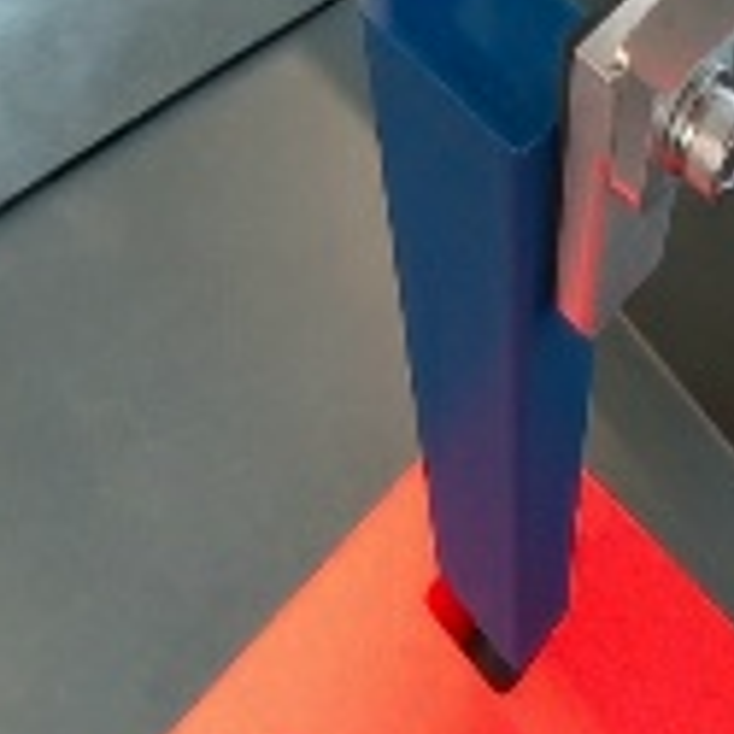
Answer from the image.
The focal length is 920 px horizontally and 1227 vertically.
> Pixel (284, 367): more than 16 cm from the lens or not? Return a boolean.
True
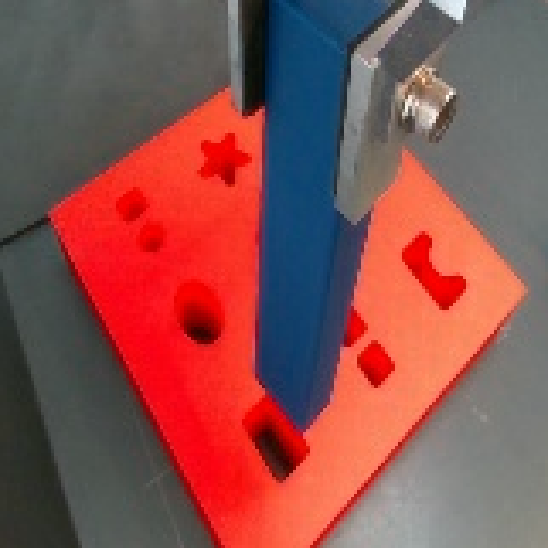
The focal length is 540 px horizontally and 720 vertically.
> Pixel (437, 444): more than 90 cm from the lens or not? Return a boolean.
False
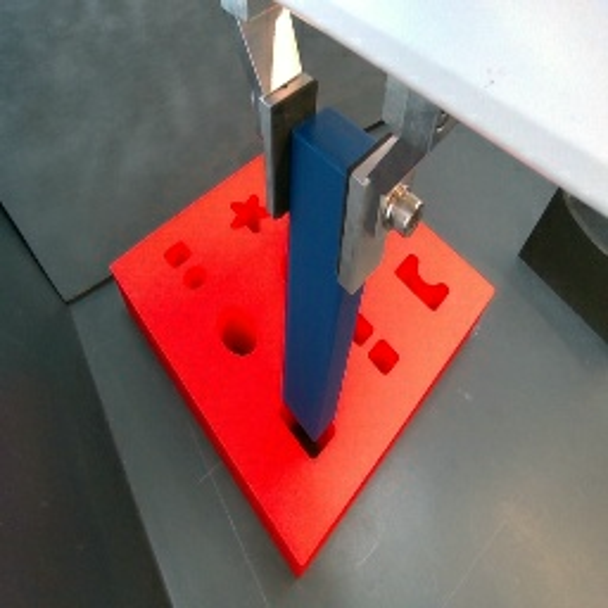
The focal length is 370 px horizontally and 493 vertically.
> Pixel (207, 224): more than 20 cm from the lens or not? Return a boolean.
True
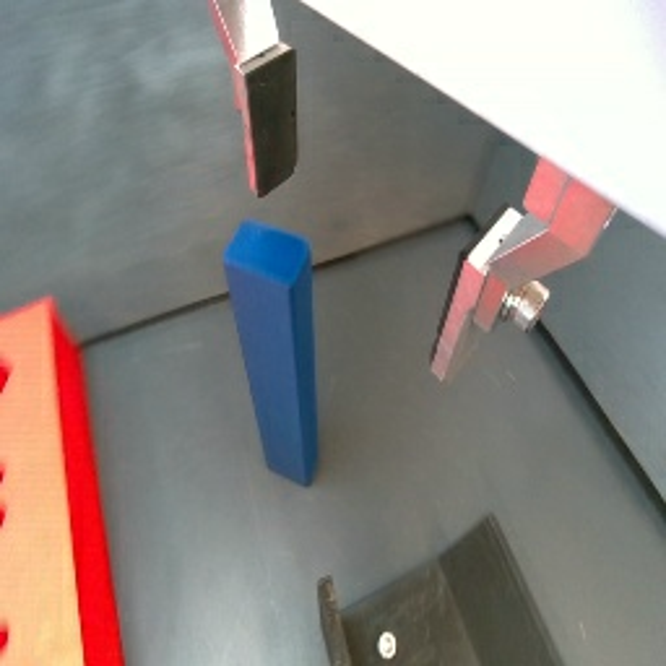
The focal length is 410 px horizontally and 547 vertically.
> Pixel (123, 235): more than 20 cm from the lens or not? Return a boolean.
True
